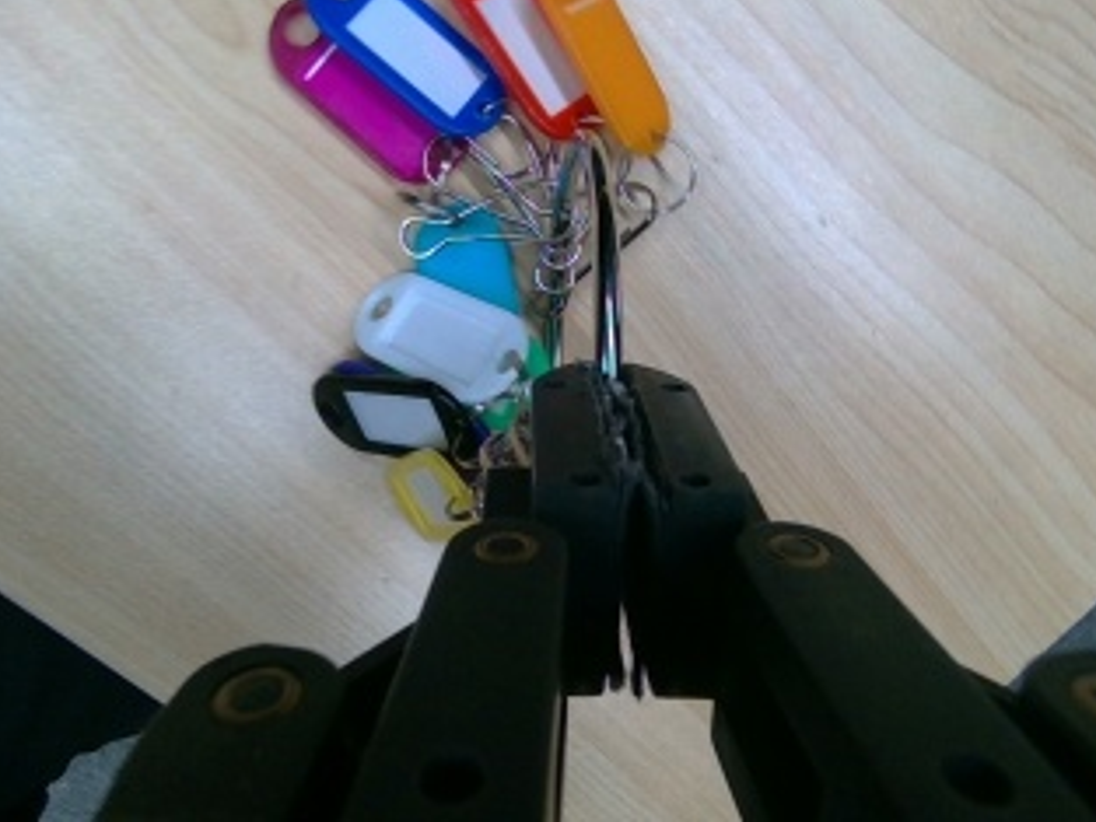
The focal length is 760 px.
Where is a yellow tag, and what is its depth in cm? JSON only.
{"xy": [435, 498], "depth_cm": 18.7}
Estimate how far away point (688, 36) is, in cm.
17.7
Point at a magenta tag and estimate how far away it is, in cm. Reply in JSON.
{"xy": [383, 127], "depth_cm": 16.6}
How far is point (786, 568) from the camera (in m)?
0.071
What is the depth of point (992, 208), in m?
0.198
